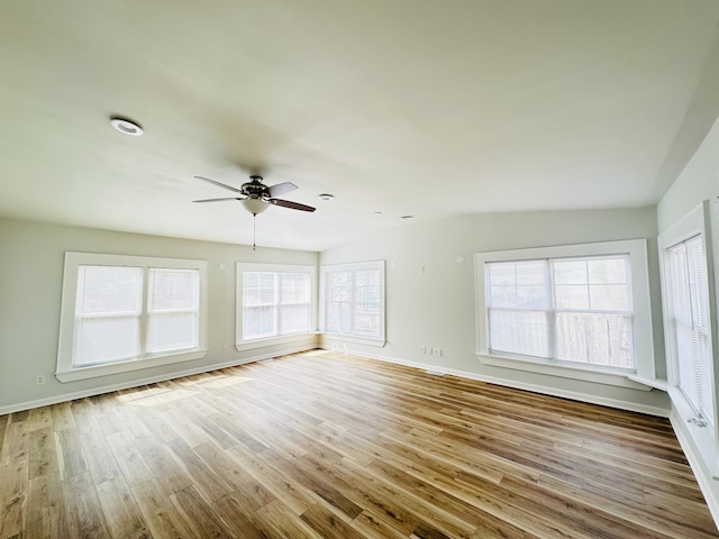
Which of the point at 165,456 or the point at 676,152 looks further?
the point at 165,456

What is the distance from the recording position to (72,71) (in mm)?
1498

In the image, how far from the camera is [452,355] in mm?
4992

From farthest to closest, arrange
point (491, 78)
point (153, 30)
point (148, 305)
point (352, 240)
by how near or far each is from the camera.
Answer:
point (352, 240) → point (148, 305) → point (491, 78) → point (153, 30)

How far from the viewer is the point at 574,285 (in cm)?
397

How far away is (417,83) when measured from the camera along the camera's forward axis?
63.0 inches

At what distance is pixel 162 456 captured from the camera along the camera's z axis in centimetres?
270

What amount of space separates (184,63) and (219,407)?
3771 millimetres

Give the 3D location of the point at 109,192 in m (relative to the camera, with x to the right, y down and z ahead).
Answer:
(-2.74, -0.84, 3.21)

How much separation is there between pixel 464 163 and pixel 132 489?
12.5ft

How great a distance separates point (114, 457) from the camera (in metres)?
2.69

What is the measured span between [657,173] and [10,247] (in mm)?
7146

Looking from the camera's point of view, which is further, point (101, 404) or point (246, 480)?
point (101, 404)

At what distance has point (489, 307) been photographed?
4.65 metres

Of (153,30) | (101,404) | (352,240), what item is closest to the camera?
(153,30)

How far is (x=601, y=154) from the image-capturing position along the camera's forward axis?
7.48 ft

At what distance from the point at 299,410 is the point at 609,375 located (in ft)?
12.7

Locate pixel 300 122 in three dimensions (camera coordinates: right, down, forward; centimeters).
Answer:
(-41, -101, 202)

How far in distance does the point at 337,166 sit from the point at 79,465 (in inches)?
139

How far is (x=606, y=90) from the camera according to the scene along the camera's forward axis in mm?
1558

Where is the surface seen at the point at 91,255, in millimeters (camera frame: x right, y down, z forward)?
(-3920, -205, 4281)

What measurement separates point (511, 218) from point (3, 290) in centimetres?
687
